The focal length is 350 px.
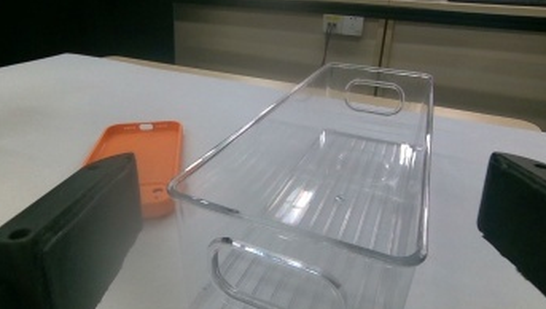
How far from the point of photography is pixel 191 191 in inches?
6.19

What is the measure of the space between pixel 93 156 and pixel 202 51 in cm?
152.2

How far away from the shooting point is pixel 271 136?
0.23 m

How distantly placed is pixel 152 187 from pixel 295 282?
16.9 centimetres

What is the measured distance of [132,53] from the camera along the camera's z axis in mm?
1478

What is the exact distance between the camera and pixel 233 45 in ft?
5.38

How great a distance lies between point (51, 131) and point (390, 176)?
0.33 metres

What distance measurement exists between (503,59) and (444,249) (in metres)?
1.37

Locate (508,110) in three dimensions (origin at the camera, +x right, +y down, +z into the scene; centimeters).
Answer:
(94.4, -17.6, 135.7)

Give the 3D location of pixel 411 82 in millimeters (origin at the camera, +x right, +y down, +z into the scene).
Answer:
(128, -67, 315)

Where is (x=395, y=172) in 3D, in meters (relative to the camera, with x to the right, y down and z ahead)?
(0.106, 0.016, 0.297)

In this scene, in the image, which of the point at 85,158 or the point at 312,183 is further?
the point at 85,158

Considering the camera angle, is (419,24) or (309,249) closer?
(309,249)

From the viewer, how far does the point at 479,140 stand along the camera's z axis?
14.07 inches

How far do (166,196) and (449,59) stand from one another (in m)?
1.40

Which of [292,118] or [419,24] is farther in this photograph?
[419,24]

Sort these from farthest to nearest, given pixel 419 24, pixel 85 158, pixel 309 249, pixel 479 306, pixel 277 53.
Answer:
pixel 277 53 > pixel 419 24 > pixel 85 158 > pixel 479 306 > pixel 309 249

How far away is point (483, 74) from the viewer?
52.13 inches

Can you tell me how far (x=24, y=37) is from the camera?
45.97 inches

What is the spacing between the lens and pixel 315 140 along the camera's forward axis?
0.34 m

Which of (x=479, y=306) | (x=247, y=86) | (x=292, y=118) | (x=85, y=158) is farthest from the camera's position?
(x=247, y=86)

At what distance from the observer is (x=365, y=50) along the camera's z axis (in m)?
1.44

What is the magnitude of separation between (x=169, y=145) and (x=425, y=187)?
247 mm
